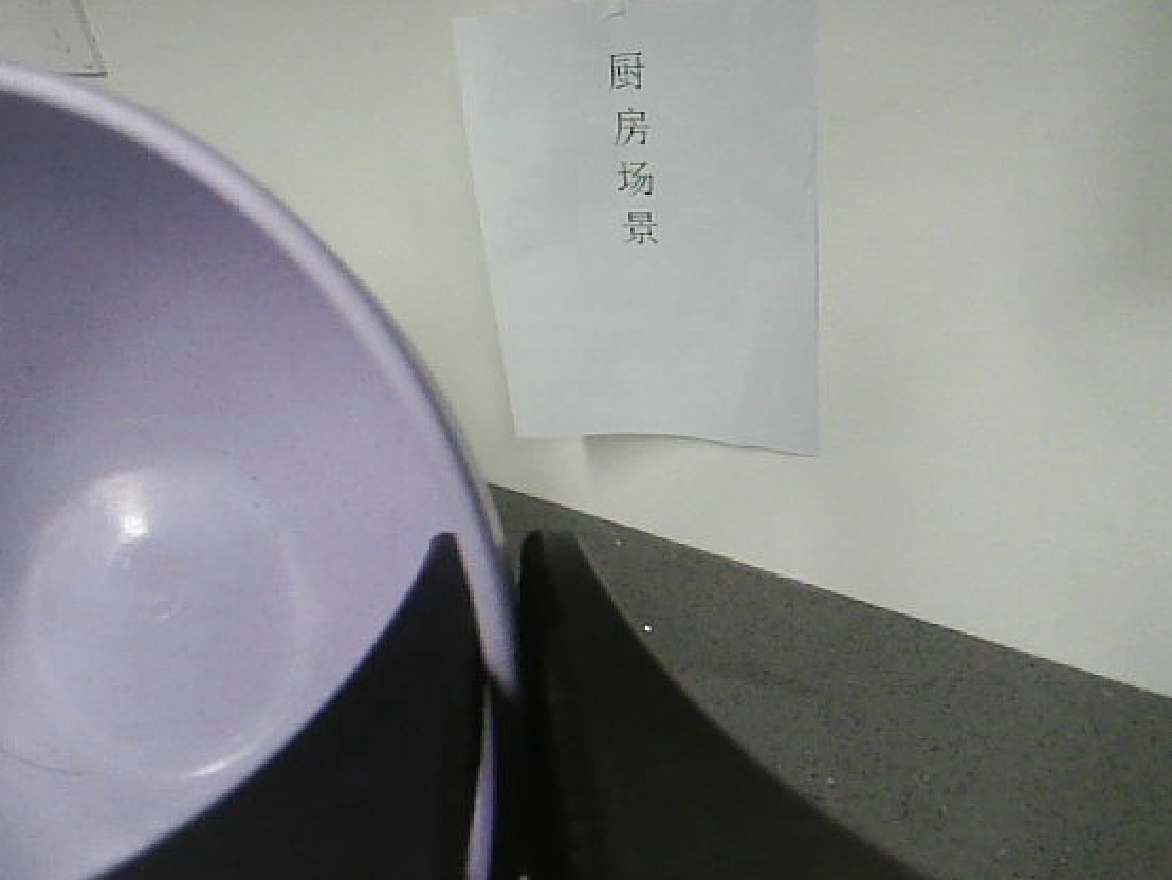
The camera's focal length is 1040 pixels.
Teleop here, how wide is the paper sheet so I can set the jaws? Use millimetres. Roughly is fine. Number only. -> 205
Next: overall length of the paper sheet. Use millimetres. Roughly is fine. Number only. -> 288
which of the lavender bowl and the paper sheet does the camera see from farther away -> paper sheet
